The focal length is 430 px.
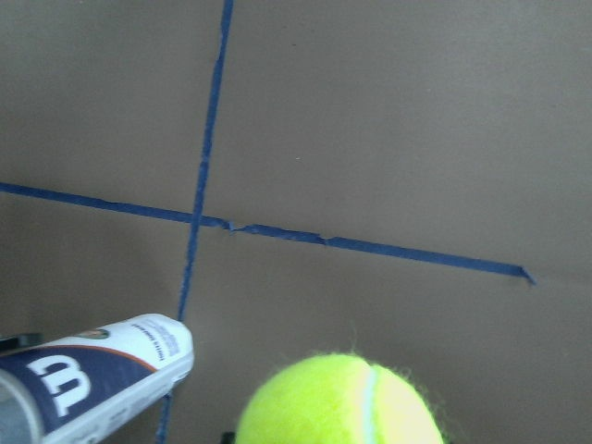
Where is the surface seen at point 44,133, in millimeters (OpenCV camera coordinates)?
(-273, -94, 462)

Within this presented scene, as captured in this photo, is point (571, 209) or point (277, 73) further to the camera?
point (277, 73)

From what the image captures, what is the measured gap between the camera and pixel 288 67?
0.422 m

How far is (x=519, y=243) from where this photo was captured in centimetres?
37.8

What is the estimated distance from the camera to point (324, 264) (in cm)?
40.5

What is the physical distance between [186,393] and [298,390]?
329mm

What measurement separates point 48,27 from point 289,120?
29.4 centimetres

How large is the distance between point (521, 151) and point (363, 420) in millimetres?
339

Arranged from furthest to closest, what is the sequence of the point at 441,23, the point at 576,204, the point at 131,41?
the point at 131,41
the point at 441,23
the point at 576,204

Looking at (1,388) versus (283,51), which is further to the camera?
(283,51)

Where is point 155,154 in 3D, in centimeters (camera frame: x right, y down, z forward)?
(-14.5, -6.8, 44.0)

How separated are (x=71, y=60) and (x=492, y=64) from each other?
42.9cm

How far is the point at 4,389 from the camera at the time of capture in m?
0.226

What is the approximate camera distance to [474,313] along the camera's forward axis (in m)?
0.381

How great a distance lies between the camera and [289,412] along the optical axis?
128 millimetres

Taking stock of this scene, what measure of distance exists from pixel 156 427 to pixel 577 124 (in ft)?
1.594

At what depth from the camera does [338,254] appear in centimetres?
40.3

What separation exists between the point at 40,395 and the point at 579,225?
1.383ft

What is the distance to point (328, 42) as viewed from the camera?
41.7cm

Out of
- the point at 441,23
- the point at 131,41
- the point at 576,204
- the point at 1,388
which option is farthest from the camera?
the point at 131,41

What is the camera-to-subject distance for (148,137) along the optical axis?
17.40 inches

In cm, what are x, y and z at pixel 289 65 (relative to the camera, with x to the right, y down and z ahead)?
(-0.8, -15.3, 42.2)

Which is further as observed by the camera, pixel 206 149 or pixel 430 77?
pixel 206 149
